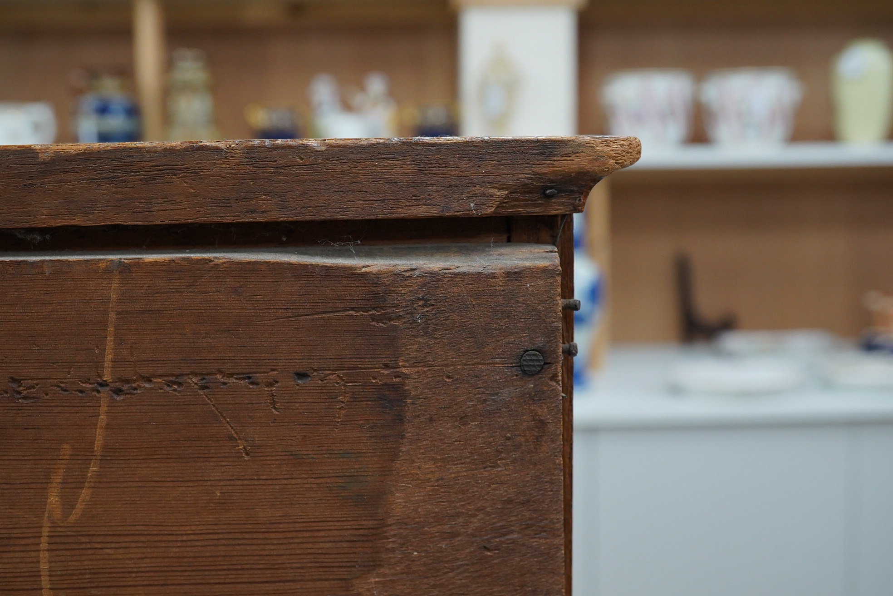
distance camera to the white cup at (750, 106) (m): 1.67
distance camera to the spot at pixel (145, 432) (m): 0.55
distance camera to the spot at pixel (868, 261) (m): 2.01
distance camera to the spot at pixel (294, 69) (m): 1.94
